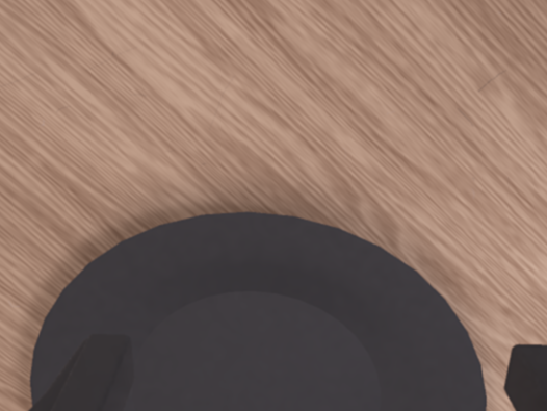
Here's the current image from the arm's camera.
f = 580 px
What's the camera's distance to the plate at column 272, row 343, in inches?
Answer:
Looks like 13.3 in.
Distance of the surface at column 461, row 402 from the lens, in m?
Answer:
Depth: 0.331 m.
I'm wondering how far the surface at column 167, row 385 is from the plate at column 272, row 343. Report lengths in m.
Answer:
~0.072 m
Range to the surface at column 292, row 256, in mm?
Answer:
306 mm, roughly.
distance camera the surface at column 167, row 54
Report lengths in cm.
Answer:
About 28.3 cm.
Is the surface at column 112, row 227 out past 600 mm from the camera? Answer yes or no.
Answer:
No
